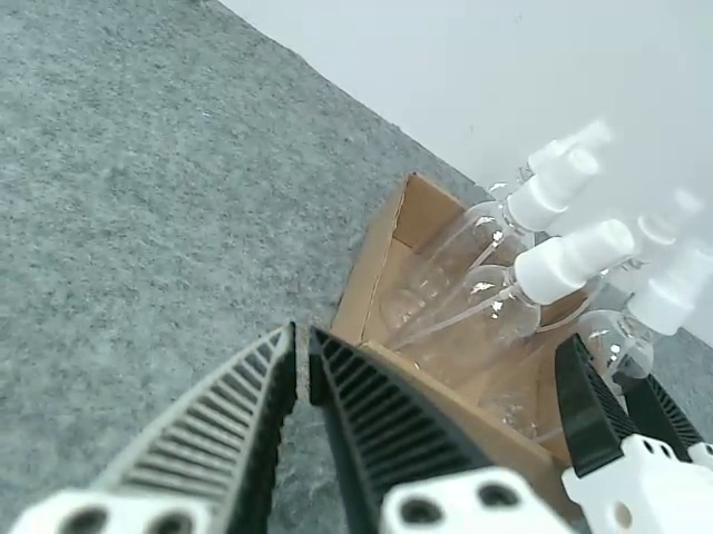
is the spot at pixel (x=90, y=106) nearer to camera compared to the spot at pixel (x=342, y=95)
Reply YES or NO.

YES

From where this photo was taken, how far away is the spot at pixel (x=148, y=142)? Give it in millimeters.

about 262 mm

the spot at pixel (x=42, y=37) vs the spot at pixel (x=634, y=69), which is further away

the spot at pixel (x=634, y=69)

